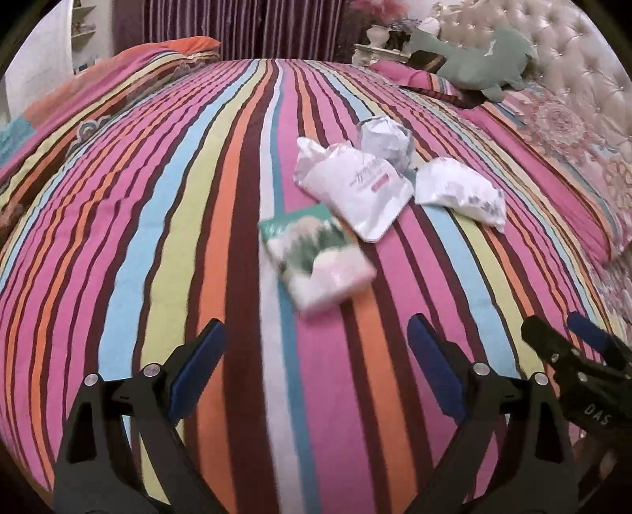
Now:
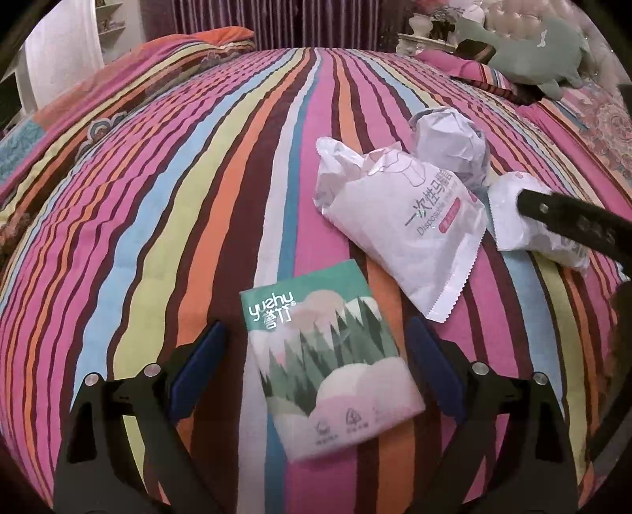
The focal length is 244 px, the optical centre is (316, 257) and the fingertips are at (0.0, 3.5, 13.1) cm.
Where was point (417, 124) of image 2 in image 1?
[361, 128]
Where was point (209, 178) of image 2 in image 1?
[212, 167]
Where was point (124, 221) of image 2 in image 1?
[141, 197]
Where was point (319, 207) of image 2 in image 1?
[297, 180]
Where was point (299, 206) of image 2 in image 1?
[282, 182]
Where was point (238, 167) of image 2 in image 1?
[233, 159]
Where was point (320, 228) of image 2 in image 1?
[298, 192]
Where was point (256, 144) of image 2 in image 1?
[243, 144]
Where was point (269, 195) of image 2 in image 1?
[261, 178]
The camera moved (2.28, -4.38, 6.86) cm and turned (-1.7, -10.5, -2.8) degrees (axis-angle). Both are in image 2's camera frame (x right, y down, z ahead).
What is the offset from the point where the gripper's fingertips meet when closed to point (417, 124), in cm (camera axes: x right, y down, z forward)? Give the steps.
Match in image 1: (361, 128)
Lens distortion: too large to triangulate
Depth by eye ≈ 14.1 cm
Right of the camera ≈ 7.0 cm
Down from the camera ≈ -9.2 cm
From the fingertips = (right, down, depth) - fingertips = (7.0, -9.2, 14.1) - (0.0, 3.5, 13.1) = (7.0, -12.7, 1.0) cm
Would closing now pinch that exact spot? no
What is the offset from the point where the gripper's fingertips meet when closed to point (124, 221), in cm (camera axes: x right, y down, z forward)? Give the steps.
Match in image 1: (141, 197)
Lens distortion: too large to triangulate
Depth by eye ≈ 14.9 cm
Right of the camera ≈ -15.4 cm
Down from the camera ≈ -2.9 cm
From the fingertips = (right, down, depth) - fingertips = (-15.4, -2.9, 14.9) - (0.0, 3.5, 13.1) = (-15.4, -6.4, 1.8) cm
Would closing now pinch that exact spot? no
